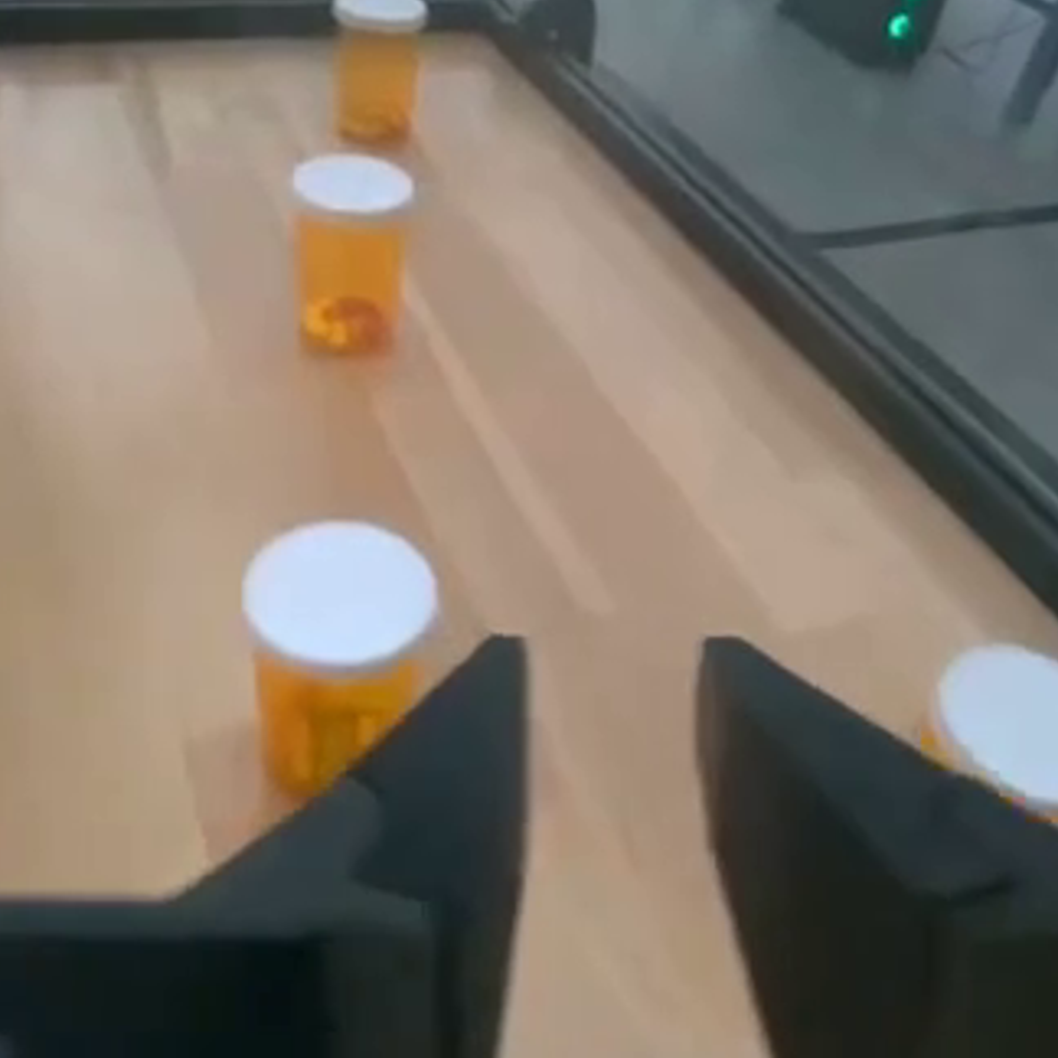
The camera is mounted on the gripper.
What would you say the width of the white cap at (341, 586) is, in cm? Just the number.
4.3

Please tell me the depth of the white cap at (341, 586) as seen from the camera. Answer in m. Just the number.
0.241

